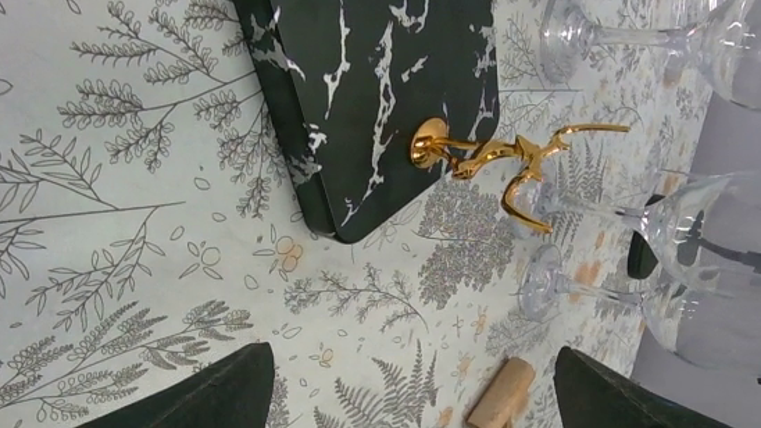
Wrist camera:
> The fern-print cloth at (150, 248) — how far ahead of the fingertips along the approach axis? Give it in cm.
Estimated 5.6 cm.
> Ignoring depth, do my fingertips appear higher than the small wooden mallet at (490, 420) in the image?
Yes.
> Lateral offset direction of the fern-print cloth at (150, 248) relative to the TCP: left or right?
Left for the fern-print cloth at (150, 248).
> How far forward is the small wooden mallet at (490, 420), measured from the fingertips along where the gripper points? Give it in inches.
Close to 4.8 in.
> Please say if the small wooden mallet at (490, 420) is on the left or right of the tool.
Right, that's it.
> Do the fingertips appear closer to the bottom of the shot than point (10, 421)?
No.
